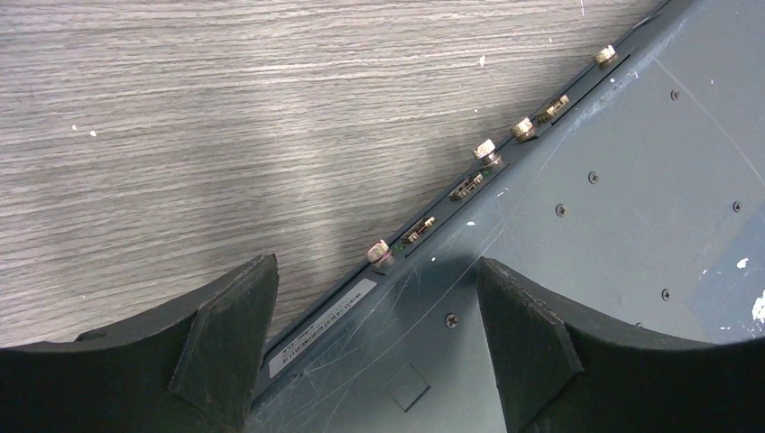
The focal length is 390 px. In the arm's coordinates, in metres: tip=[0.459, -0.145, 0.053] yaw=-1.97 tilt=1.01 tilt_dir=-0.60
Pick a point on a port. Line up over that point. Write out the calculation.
Port: at (420, 227)
Spot straight below the gripper: (369, 265)
Error right in the picture ≈ 0.023 m
Error up in the picture ≈ 0.015 m
Picture right, in the arm's axes = (cos(yaw), sin(yaw)) = (cos(-1.97), sin(-1.97)) = (-0.389, -0.921)
Picture up, in the arm's axes = (-sin(yaw), cos(yaw)) = (0.921, -0.389)
Move = error right × picture right + error up × picture up = 0.023 × (-0.389, -0.921) + 0.015 × (0.921, -0.389) = (0.005, -0.027) m
Goal = tip + move = (0.459, -0.145) + (0.005, -0.027) = (0.464, -0.172) m
Distance to move = √(0.005² + (-0.027)²) = 0.027 m
Lined up to begin with (within 0.02 m)? 0.027 ≥ 0.02, so no
